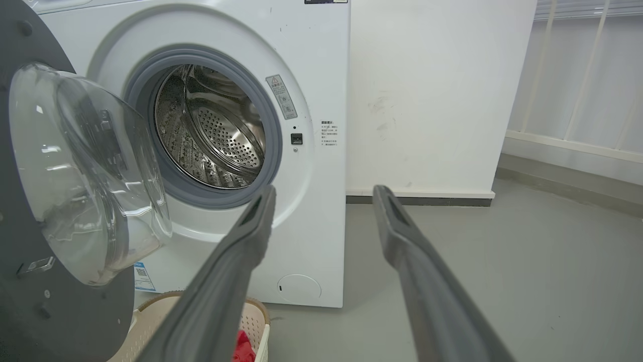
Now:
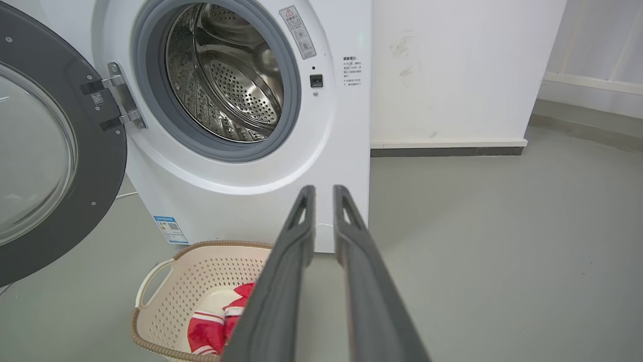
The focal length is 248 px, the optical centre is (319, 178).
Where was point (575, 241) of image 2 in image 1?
[543, 293]
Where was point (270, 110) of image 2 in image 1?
[253, 156]
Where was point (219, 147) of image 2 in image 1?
[199, 193]
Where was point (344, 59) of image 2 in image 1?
[322, 123]
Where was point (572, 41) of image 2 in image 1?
[530, 105]
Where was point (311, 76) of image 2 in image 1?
[292, 134]
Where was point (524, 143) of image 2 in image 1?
[492, 195]
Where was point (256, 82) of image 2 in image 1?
[242, 129]
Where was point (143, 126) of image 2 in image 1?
[125, 169]
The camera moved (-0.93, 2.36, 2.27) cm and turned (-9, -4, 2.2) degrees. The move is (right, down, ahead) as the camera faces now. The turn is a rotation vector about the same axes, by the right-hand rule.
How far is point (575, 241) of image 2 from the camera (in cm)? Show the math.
Same point in image 1: (543, 293)
Lens distortion: too large to triangulate
Depth by eye ≈ 66.6 cm
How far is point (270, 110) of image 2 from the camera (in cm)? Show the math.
Same point in image 1: (253, 156)
Lens distortion: small
Corrected for the turn = (253, 156) rotated by (9, 4, -2.2) degrees = (268, 119)
Disparity in y = 119 − 110 = 9 px, too small to triangulate
Depth by eye ≈ 87.3 cm
